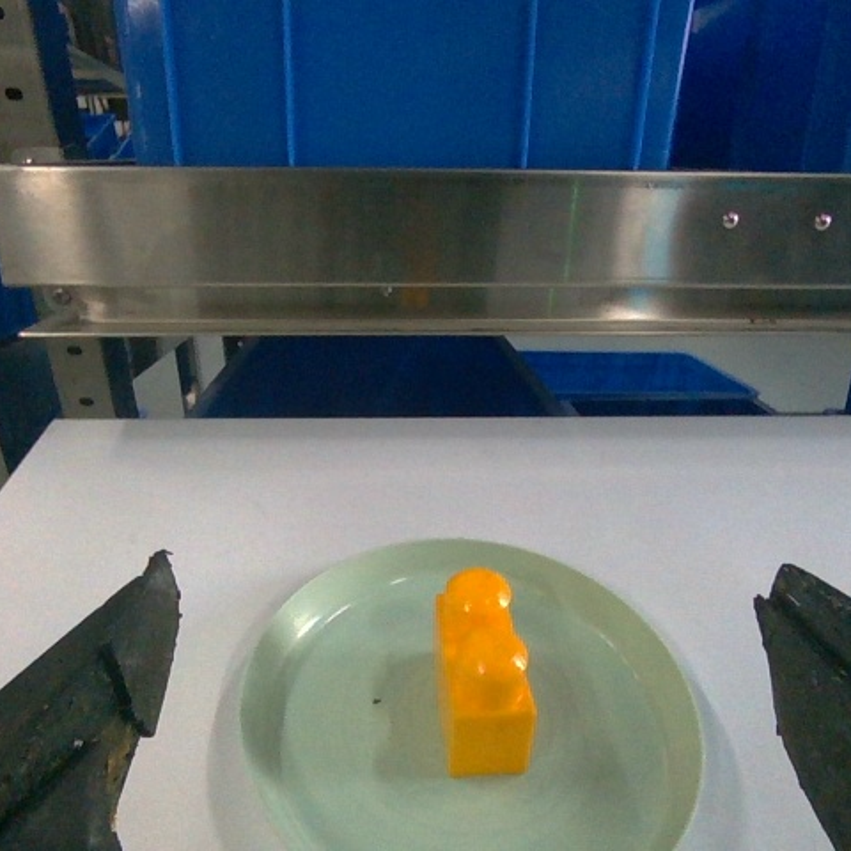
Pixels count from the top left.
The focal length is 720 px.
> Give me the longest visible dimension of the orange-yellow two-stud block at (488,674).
around 0.079 m
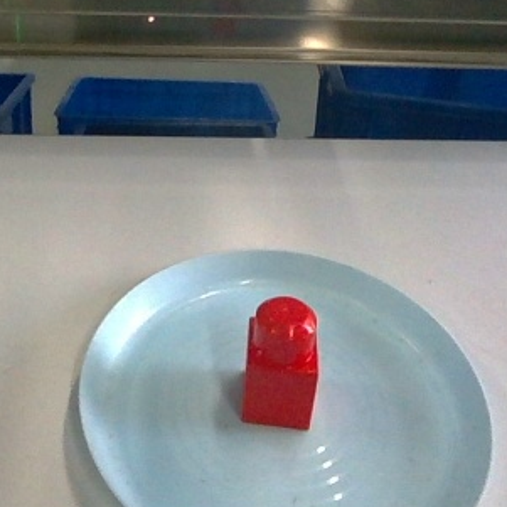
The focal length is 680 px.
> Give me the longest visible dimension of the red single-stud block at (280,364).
around 0.061 m
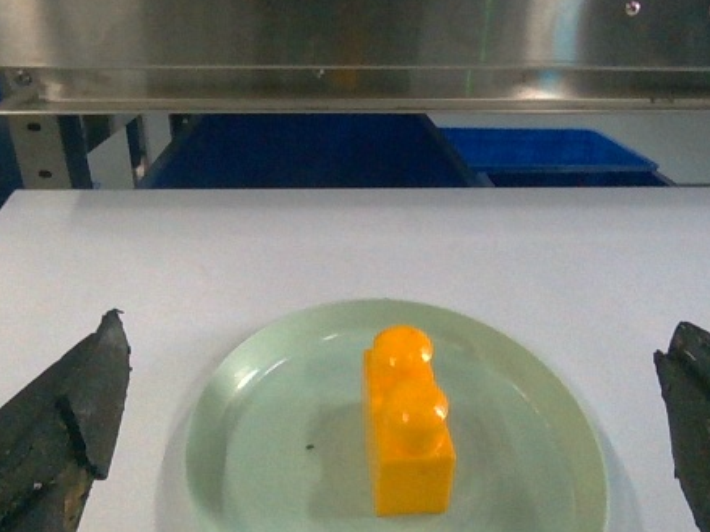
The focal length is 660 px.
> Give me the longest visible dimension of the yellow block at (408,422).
around 0.079 m
